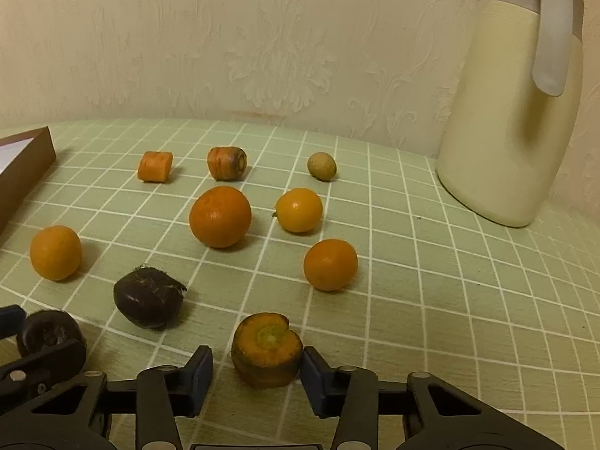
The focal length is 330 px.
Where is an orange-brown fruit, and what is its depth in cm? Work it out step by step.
Location: (265, 355)
Opposite edges: (266, 312), (266, 387)
Span in pixels = 387 − 312 = 75 px
Actual span ≈ 3.7 cm
Distance = focal length × actual span / span in pixels = 330 × 3.7 / 75 = 16.3 cm
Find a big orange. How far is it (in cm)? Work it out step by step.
Location: (221, 216)
Opposite edges: (198, 239), (243, 194)
Span in pixels = √((243 − 198)² + (239 − 194)²) = 64 px
Actual span ≈ 4.3 cm
Distance = focal length × actual span / span in pixels = 330 × 4.3 / 64 = 22.2 cm
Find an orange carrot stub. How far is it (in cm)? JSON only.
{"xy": [154, 168], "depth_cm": 28.2}
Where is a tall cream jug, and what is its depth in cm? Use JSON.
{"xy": [514, 106], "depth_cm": 19.1}
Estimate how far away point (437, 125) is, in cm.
34.8
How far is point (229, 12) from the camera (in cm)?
31.3
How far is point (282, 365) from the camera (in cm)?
15.0
